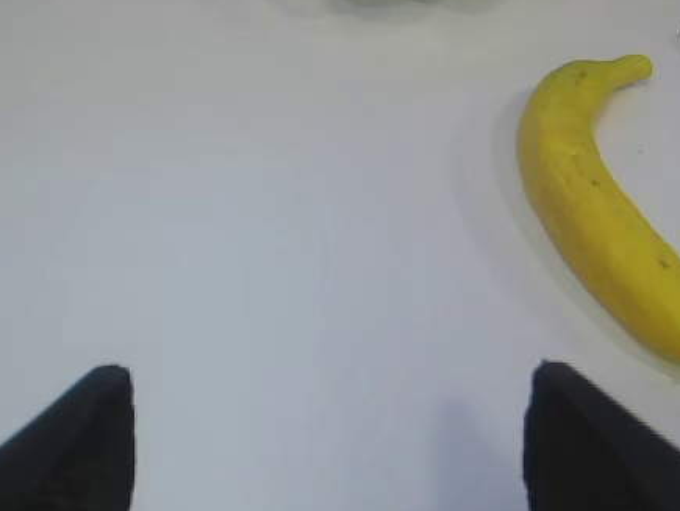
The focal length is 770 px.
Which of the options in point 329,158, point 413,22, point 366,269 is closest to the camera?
point 366,269

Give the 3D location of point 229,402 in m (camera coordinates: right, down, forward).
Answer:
(-0.051, 0.067, 0.355)

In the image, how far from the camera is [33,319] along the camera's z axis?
38.0 centimetres

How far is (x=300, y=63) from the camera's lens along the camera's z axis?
478 millimetres

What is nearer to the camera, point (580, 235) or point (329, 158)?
point (580, 235)

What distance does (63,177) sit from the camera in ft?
1.414

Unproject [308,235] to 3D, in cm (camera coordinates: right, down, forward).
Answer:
(-1.7, -1.1, 40.5)

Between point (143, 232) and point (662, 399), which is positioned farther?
point (143, 232)

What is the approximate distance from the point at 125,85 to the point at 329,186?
15.2 centimetres

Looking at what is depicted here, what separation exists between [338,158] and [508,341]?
0.462 ft

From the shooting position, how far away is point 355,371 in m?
0.362

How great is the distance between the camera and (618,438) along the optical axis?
0.095 meters

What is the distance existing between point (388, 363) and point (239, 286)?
8.5 centimetres

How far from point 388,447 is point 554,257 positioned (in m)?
0.132

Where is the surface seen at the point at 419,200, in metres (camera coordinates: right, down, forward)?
(0.043, -0.030, 0.417)

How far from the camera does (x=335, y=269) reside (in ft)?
1.289

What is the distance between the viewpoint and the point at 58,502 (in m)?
0.092

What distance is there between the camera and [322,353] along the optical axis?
1.206 ft

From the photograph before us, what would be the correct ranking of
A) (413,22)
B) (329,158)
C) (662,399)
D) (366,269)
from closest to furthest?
(662,399)
(366,269)
(329,158)
(413,22)

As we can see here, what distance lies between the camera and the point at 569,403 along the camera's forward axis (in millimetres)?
103

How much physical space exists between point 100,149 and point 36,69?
87 mm

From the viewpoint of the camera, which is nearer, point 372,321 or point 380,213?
point 372,321

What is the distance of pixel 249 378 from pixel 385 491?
8.0 centimetres
